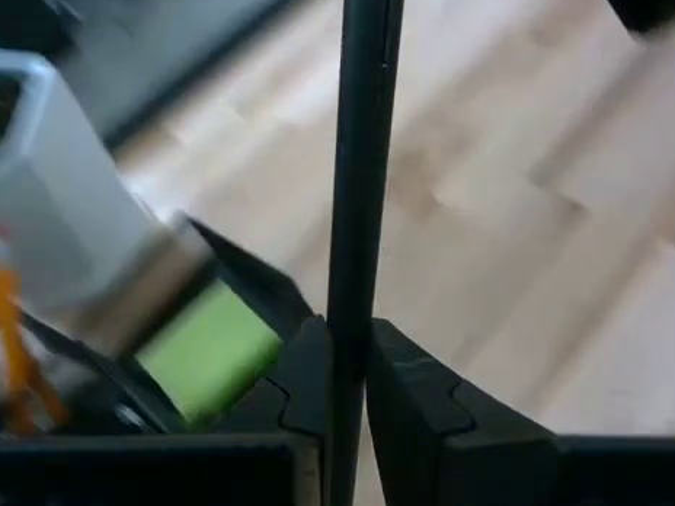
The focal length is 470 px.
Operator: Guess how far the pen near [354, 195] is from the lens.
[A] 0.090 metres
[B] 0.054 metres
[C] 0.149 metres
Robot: A
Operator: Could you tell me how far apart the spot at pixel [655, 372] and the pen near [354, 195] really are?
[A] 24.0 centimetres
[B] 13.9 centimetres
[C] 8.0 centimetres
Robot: A
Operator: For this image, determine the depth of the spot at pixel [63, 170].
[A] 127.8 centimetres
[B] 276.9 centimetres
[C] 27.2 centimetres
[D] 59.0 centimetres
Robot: C
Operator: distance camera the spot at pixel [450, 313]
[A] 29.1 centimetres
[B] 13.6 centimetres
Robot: A
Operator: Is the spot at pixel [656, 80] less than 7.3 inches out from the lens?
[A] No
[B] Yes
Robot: A
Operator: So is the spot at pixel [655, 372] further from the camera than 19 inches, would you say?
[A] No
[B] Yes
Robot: A
